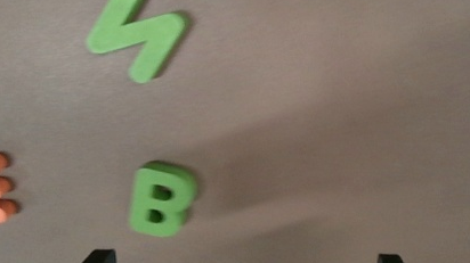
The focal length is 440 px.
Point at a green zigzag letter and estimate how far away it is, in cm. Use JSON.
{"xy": [115, 32], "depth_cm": 17.4}
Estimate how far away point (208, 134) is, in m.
0.19
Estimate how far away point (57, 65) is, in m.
0.19
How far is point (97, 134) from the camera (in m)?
0.19
